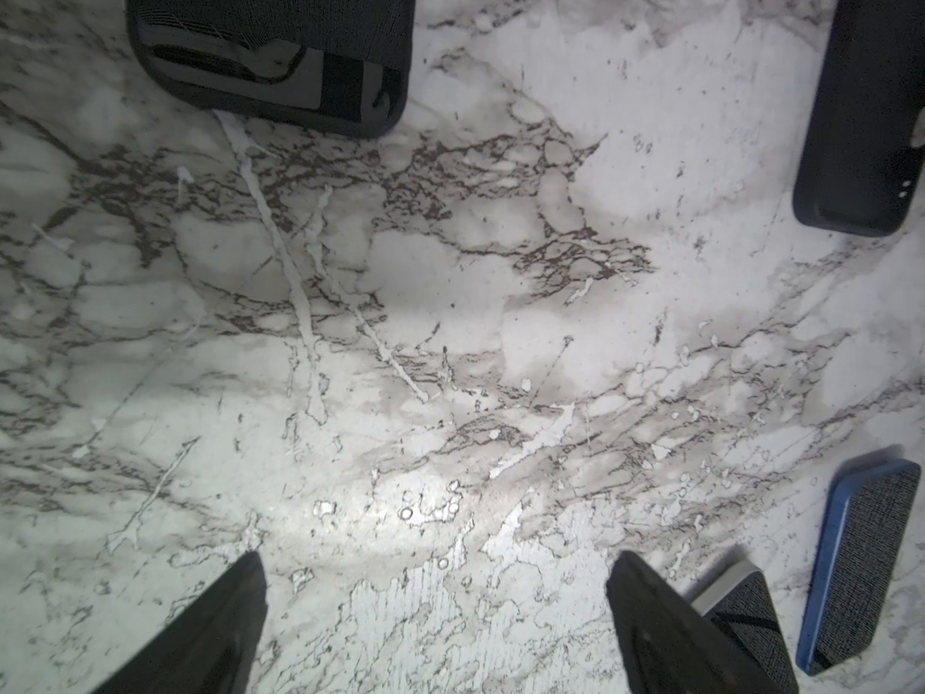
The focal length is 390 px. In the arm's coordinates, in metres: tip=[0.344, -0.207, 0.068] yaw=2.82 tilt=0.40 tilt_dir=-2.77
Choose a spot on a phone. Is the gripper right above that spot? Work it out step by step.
Phone: pixel (303, 57)
Going straight down, the gripper lands at: (378, 455)
Error right in the picture ≈ -0.018 m
Error up in the picture ≈ 0.125 m
Picture right, in the arm's axes = (cos(yaw), sin(yaw)) = (cos(2.82), sin(2.82)) = (-0.949, 0.316)
Picture up, in the arm's axes = (-sin(yaw), cos(yaw)) = (-0.316, -0.949)
Move = error right * picture right + error up * picture up = -0.018 * (-0.949, 0.316) + 0.125 * (-0.316, -0.949) = (-0.022, -0.124) m
Target = tip + move = (0.344, -0.207) + (-0.022, -0.124) = (0.322, -0.331) m
Distance to move = sqrt((-0.022)^2 + (-0.124)^2) = 0.126 m
Lined up (within 0.02 m)? 0.126 >= 0.02, so no
